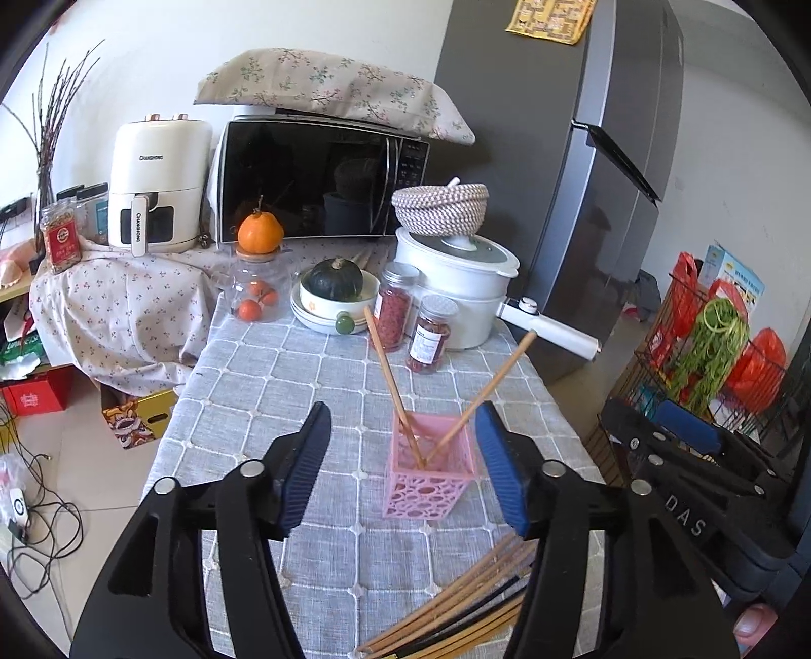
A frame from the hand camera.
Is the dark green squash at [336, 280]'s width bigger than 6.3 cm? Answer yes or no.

Yes

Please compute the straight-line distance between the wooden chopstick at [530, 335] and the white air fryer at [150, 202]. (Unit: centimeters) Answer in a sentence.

distance from the wooden chopstick at [530, 335] to the white air fryer at [150, 202] is roughly 69.6 cm

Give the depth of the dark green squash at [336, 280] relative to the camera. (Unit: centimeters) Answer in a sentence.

In camera coordinates, the dark green squash at [336, 280] has a depth of 54.1 cm.

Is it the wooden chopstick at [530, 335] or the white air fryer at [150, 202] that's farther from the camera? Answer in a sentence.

From the camera's viewpoint, the farther of the wooden chopstick at [530, 335] and the white air fryer at [150, 202] is the white air fryer.

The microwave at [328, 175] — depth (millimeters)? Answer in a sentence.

Looking through the camera, the microwave at [328, 175] is about 573 mm away.

